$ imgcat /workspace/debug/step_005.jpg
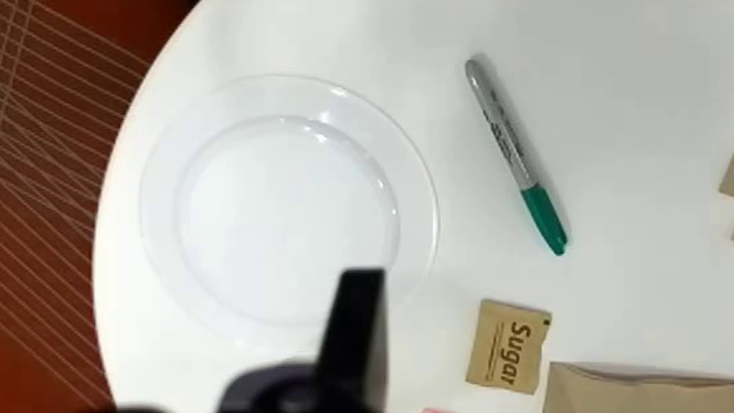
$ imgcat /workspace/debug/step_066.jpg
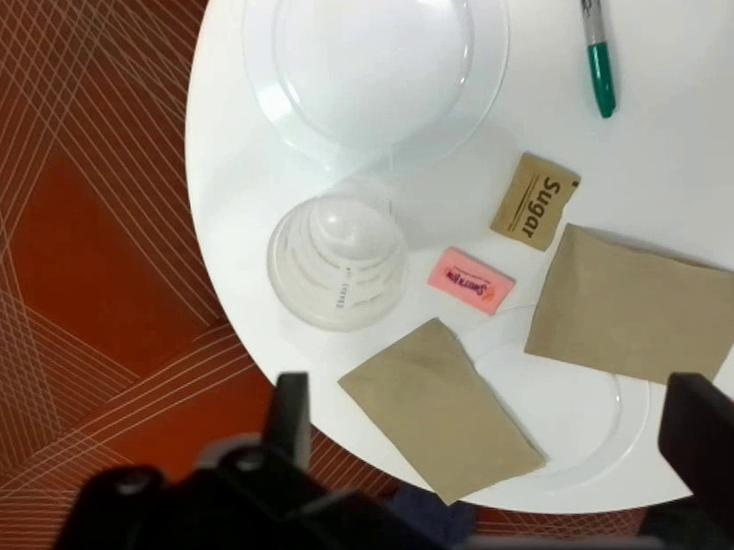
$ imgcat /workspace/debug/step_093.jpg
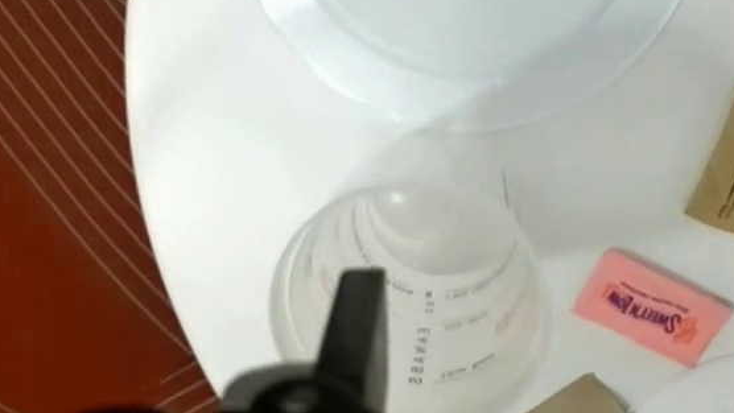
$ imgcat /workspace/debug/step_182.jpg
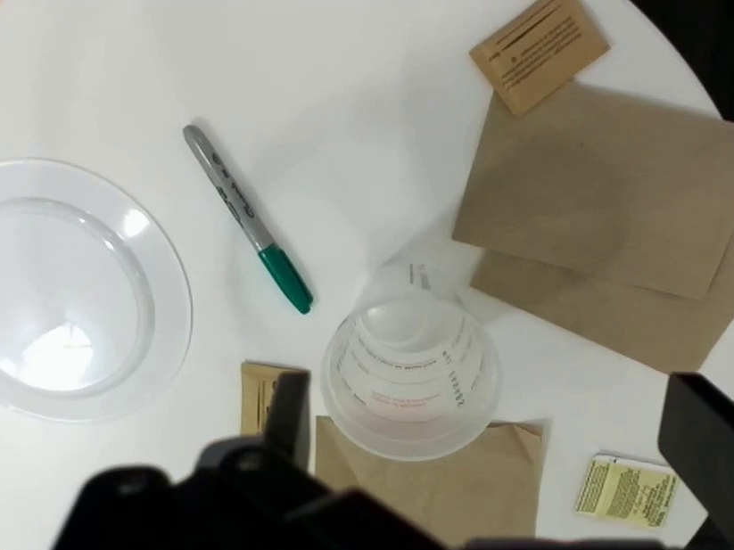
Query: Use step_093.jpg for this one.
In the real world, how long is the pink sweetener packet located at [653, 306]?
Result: ~62 mm.
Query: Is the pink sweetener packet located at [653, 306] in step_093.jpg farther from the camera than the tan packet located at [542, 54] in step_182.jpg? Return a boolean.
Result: True
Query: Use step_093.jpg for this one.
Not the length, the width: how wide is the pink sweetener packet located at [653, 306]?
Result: ~36 mm.
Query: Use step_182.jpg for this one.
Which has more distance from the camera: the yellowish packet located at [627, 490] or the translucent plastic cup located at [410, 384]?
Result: The yellowish packet.
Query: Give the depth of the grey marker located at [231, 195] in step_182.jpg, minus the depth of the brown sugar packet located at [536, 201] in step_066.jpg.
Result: -92 mm.
